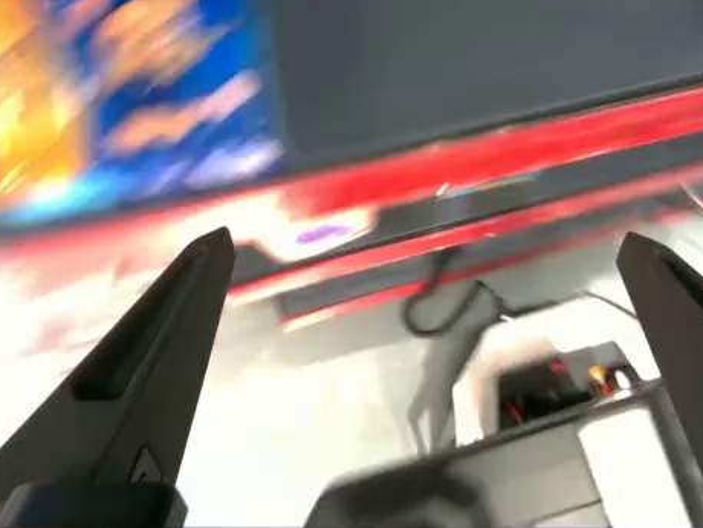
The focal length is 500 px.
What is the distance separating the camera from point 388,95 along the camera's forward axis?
348mm

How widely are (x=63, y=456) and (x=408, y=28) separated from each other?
347 mm

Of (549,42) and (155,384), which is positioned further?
(549,42)

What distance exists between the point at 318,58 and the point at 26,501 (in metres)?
0.335

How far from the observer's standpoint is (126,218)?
1.125ft

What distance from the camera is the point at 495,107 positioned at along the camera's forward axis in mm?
340

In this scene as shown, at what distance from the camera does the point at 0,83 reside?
31.7 centimetres

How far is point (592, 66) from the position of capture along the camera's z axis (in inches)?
13.23

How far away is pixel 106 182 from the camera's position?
1.086ft

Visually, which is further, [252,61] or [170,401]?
[252,61]

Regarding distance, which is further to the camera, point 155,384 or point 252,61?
point 252,61

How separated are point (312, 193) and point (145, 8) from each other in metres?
0.153

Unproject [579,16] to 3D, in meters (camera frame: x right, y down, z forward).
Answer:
(0.162, -0.176, 0.338)

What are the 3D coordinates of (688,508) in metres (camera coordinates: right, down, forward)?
(0.248, 0.181, 0.340)

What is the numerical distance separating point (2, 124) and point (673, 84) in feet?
1.438

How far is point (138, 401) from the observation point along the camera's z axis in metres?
0.082

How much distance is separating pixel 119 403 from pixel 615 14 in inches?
15.51

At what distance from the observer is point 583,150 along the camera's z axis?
350 millimetres

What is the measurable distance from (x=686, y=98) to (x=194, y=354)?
1.219ft

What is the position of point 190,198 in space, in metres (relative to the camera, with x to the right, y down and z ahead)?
(-0.109, -0.045, 0.347)

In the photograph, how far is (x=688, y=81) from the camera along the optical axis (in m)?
0.327
